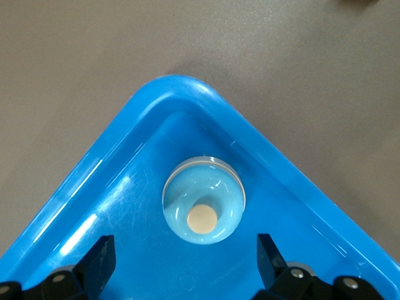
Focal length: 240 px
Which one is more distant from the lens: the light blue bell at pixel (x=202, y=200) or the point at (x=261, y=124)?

the point at (x=261, y=124)

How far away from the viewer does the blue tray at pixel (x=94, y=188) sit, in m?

0.179 m

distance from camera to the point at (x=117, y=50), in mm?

176 mm

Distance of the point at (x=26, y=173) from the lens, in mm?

199 mm

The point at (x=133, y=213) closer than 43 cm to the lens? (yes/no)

yes

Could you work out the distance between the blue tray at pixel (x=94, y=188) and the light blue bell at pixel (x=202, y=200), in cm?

8.3 cm

